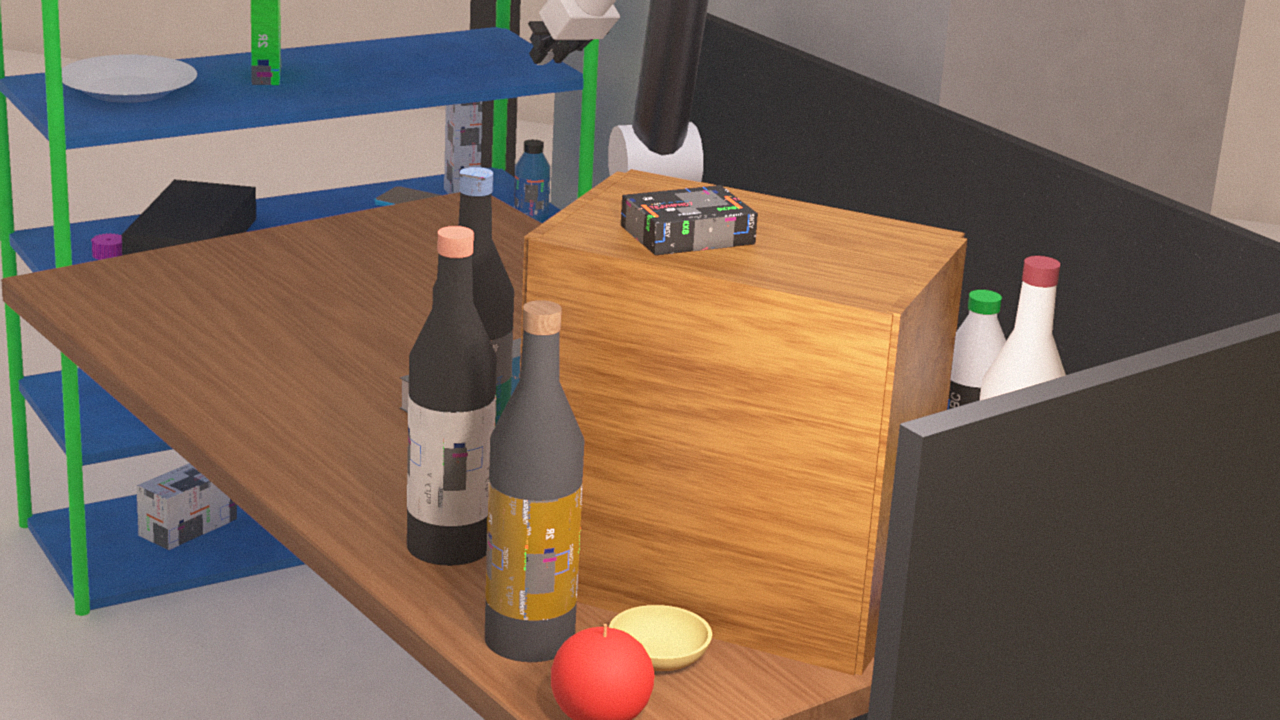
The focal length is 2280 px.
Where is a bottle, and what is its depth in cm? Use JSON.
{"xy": [534, 504], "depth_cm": 181.8}
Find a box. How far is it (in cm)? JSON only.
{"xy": [688, 220], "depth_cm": 184.1}
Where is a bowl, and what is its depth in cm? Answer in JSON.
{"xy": [666, 634], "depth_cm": 191.7}
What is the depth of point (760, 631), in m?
1.907
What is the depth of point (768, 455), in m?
1.843
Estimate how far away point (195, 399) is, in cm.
230.2
